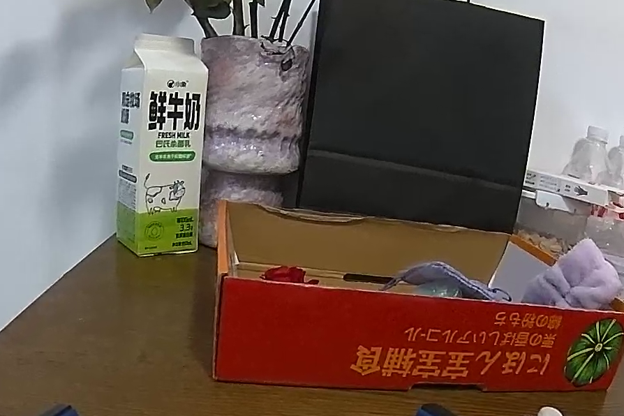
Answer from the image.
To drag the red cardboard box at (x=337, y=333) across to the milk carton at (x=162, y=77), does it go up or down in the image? up
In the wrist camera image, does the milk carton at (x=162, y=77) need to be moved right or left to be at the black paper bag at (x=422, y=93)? right
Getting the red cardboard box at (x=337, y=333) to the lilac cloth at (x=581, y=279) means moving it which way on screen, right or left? right
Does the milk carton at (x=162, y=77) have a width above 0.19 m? no
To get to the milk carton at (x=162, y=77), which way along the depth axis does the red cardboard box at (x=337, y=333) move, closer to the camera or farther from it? farther
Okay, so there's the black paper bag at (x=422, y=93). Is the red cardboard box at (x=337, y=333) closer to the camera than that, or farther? closer
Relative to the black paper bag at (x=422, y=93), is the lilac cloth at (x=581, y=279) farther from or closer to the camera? closer
